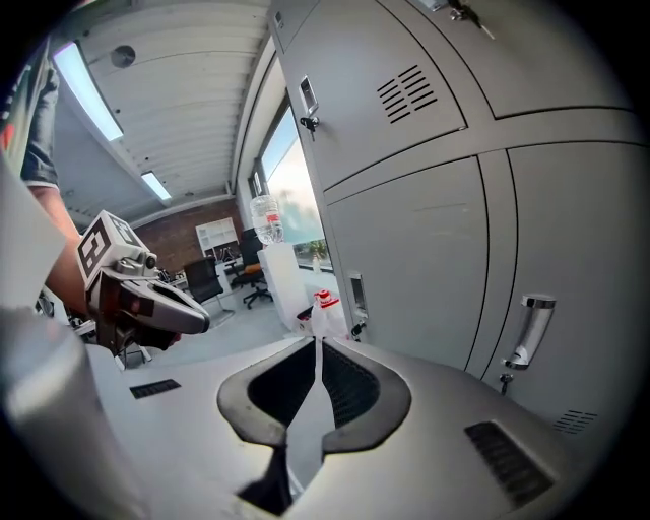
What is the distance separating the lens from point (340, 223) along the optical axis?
11.58 inches

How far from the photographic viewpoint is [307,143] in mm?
287

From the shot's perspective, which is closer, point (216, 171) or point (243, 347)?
point (243, 347)

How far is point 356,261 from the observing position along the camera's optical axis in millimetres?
292

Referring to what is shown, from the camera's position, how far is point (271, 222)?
130.5cm

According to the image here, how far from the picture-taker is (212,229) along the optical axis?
3.46 metres

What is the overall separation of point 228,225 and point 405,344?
4457 millimetres

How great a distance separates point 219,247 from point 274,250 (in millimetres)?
3197

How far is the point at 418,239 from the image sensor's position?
0.18 metres

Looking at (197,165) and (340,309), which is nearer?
(340,309)

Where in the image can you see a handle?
(530, 331)

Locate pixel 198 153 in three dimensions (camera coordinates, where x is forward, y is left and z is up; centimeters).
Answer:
(197.4, 224.6, 193.0)

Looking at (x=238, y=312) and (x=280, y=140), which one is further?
(x=238, y=312)

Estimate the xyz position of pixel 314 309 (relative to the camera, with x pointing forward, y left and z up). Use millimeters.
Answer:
(929, 55, -303)

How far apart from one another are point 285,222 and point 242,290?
6.235 ft

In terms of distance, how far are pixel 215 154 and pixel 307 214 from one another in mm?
2419

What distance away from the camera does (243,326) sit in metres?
1.76

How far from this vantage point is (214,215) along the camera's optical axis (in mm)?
3496
